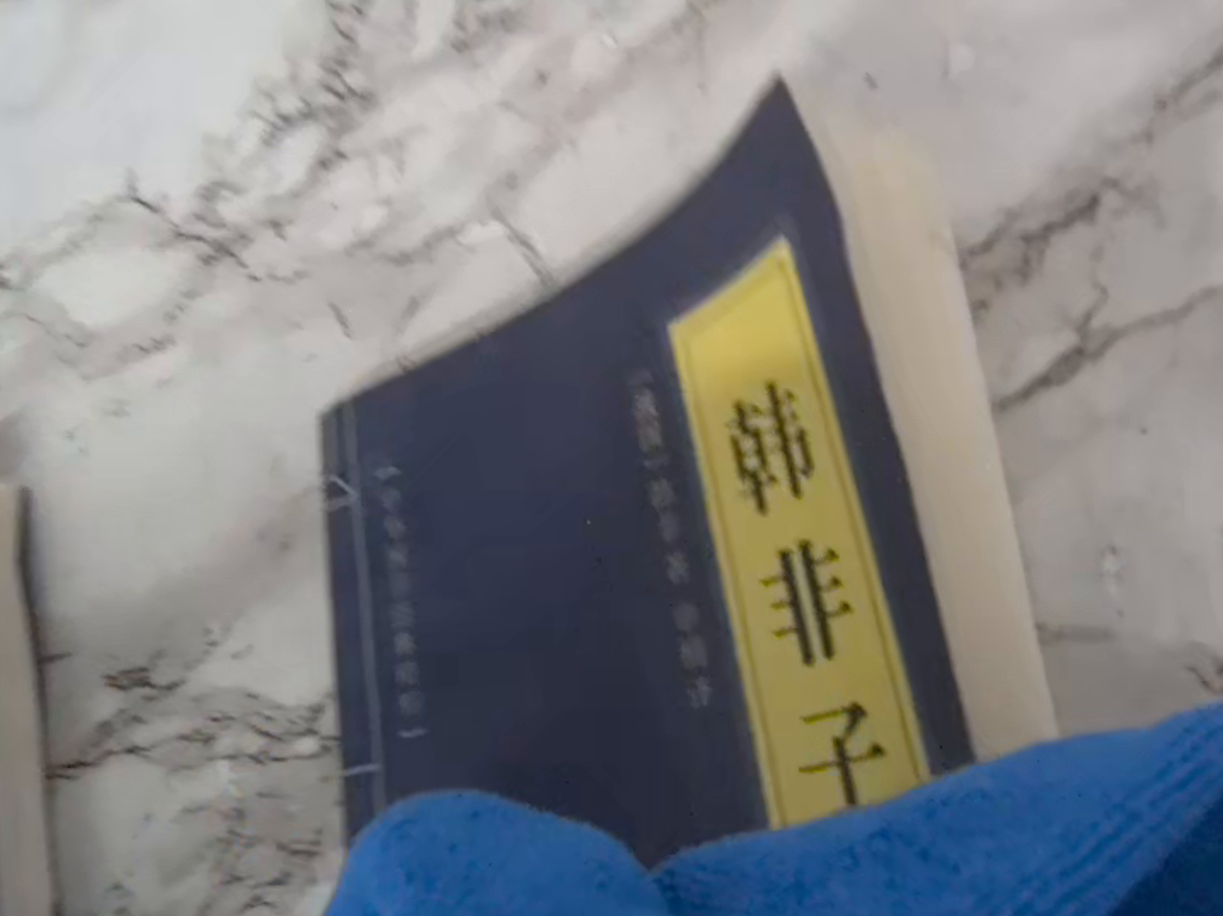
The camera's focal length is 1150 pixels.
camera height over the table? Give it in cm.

It's 17.9 centimeters up.

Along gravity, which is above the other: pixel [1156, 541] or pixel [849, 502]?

It's pixel [849, 502].

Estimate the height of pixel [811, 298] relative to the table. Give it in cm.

Its height is 2.5 centimeters.

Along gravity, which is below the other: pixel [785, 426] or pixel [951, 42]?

Pixel [951, 42] is lower.

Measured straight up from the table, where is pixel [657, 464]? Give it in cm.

It's 1.8 centimeters up.

